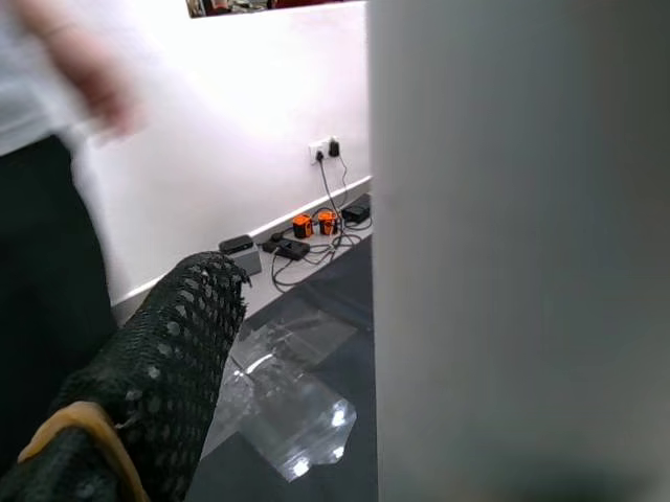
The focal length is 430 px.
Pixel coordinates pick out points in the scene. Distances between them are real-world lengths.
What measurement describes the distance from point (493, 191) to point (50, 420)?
0.070m

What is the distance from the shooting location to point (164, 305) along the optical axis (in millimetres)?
78

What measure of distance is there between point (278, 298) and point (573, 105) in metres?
0.313

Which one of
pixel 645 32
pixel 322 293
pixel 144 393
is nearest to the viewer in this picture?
pixel 645 32

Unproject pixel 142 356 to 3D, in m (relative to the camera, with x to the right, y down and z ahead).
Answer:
(-0.030, 0.017, 0.065)

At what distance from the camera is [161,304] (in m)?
0.078

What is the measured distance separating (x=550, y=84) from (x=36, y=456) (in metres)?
0.085

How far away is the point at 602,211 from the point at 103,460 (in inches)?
2.90

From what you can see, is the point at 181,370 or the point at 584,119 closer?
the point at 584,119

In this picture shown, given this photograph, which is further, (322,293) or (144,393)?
(322,293)

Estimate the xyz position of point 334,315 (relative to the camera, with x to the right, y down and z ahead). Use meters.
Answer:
(0.000, 0.053, 0.325)

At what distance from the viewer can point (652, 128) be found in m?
0.041

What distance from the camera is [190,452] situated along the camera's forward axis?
0.068m

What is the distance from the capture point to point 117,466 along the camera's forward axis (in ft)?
0.201

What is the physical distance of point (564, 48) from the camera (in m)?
0.044

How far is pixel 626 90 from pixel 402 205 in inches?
1.18

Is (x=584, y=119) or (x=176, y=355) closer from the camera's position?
(x=584, y=119)

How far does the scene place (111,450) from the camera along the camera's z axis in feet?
0.198

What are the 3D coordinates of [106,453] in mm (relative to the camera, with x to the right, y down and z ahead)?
(-33, 30, 60)

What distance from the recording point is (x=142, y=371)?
0.211 ft

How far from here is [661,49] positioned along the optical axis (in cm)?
3.9

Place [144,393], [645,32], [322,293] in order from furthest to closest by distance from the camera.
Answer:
[322,293], [144,393], [645,32]

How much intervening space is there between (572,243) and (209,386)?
61 millimetres
